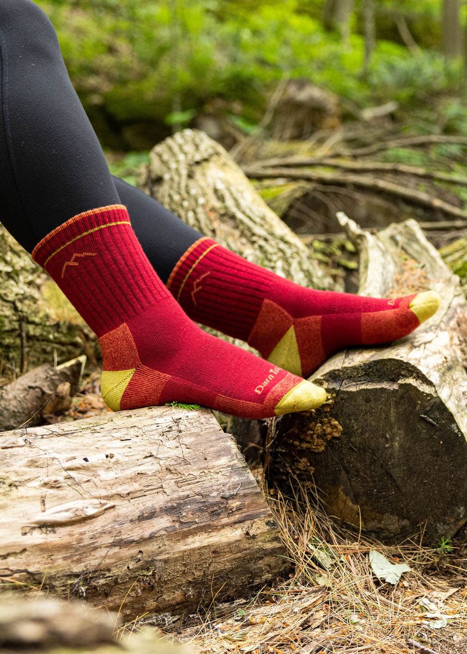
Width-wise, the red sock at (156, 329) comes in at 11.8 cm.
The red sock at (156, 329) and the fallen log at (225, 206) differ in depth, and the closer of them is the red sock.
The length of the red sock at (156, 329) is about 29.1 cm.
